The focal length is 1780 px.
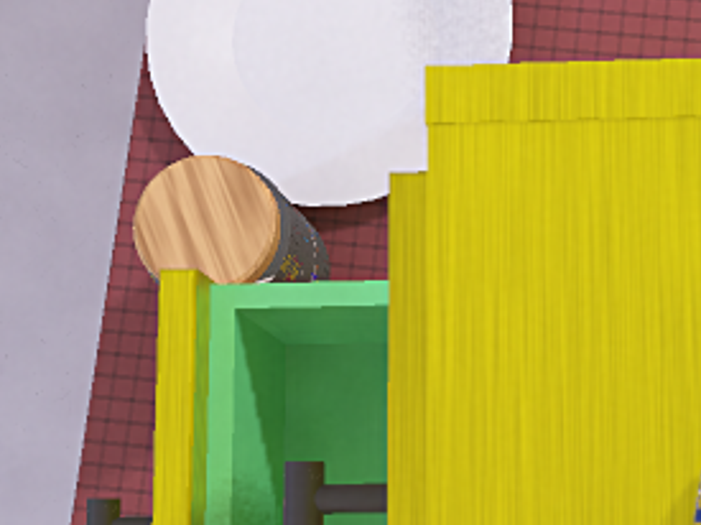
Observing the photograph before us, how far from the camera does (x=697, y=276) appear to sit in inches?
16.26

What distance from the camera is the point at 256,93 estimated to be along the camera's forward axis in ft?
3.060

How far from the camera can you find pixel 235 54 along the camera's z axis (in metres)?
0.939

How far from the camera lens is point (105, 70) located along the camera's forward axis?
6.051 feet

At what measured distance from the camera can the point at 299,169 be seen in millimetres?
911
